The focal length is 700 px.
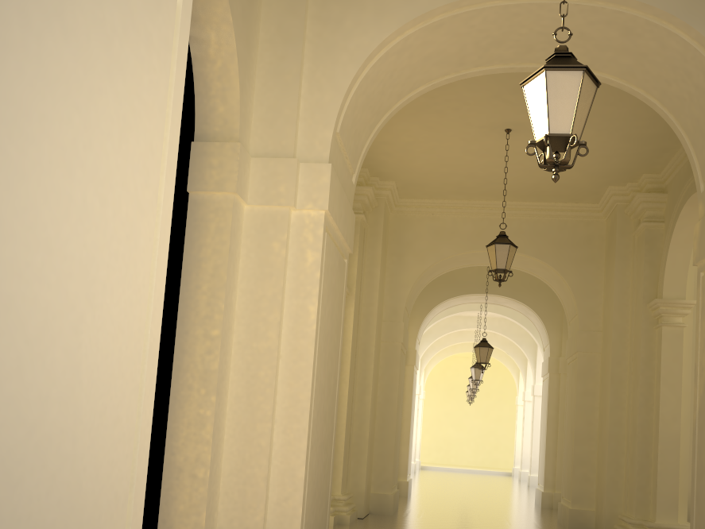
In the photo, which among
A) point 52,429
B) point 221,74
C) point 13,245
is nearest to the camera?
point 13,245

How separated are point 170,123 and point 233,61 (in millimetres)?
3222

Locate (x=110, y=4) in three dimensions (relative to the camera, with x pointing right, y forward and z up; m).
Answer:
(-0.84, 2.61, 0.89)

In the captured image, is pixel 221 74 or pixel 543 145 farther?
pixel 221 74

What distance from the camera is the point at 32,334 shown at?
6.90 ft

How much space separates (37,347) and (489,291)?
17485mm

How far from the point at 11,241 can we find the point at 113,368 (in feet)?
2.35

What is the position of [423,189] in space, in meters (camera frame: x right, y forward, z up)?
(1.43, 14.38, 1.48)

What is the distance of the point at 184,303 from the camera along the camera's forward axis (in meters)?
5.88

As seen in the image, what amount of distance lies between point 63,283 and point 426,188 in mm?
12381

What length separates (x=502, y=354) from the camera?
34.9m

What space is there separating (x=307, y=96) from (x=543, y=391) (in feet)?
48.3

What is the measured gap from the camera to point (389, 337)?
14.5 m

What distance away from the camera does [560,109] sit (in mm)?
4443

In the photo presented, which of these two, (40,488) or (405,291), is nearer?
(40,488)

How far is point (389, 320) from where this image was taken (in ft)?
48.0

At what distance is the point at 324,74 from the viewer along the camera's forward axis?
6.64 m

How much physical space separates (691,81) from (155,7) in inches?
216

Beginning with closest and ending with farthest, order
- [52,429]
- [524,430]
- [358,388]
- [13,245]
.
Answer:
[13,245], [52,429], [358,388], [524,430]

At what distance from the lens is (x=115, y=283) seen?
2607mm

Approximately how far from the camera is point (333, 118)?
6.52 metres

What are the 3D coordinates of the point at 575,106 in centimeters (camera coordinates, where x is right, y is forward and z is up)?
(137, 442, 95)

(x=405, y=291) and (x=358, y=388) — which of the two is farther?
(x=405, y=291)
